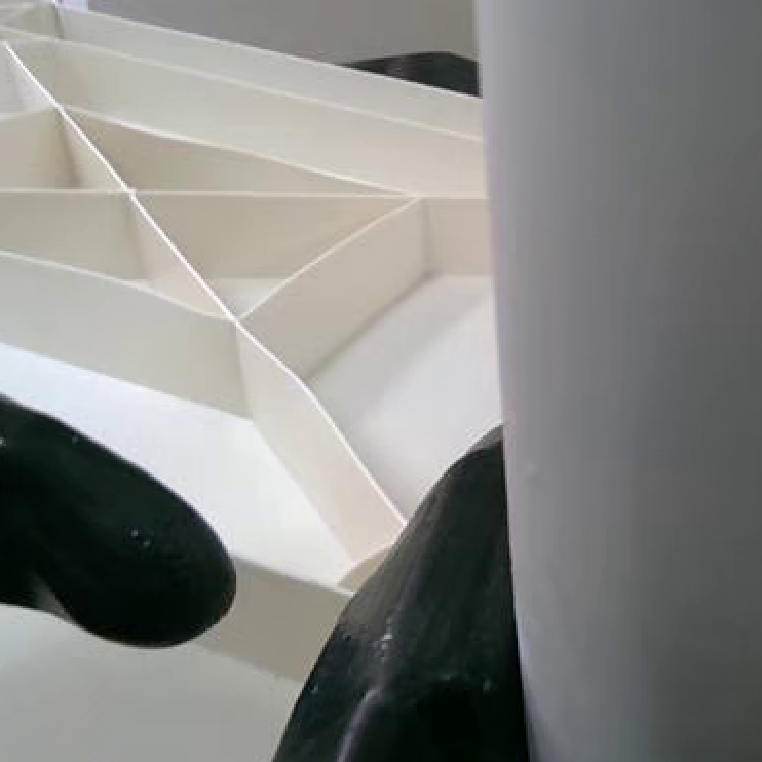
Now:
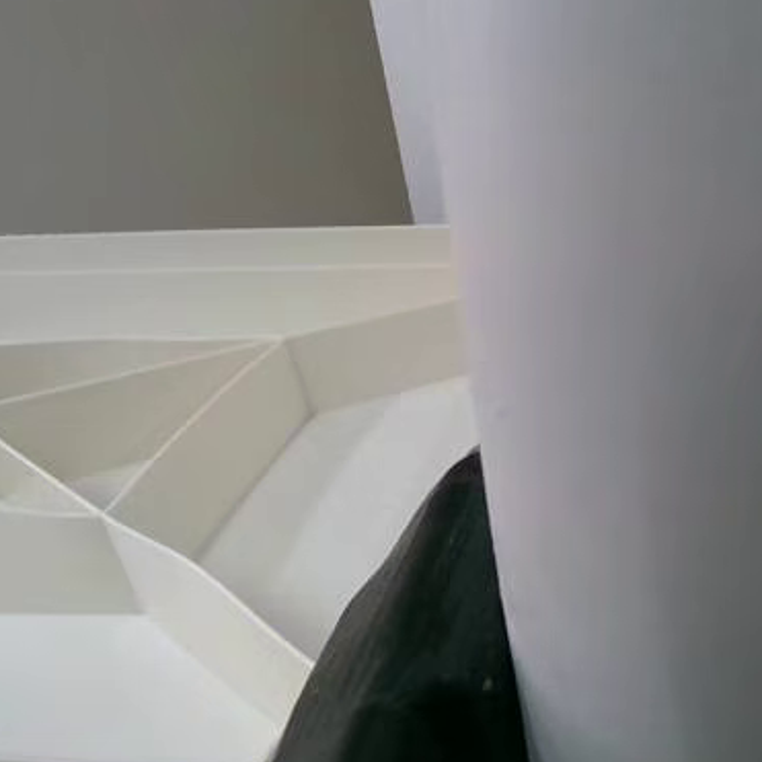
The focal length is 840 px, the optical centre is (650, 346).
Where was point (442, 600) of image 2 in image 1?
on the gripper
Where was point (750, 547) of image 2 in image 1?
out of view
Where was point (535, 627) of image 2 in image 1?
moved
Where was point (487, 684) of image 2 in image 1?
on the gripper
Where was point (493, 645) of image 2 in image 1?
on the gripper
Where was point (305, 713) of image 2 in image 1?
on the gripper
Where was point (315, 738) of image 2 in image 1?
on the gripper
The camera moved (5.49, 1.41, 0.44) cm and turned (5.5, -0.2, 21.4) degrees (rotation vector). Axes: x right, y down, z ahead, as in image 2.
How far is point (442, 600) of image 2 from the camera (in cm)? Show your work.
In image 1: it moves with the camera, so can't triangulate
Depth by eye: about 6.2 cm
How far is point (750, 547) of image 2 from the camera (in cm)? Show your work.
In image 1: out of view, so can't triangulate
Depth by eye: about 5.2 cm
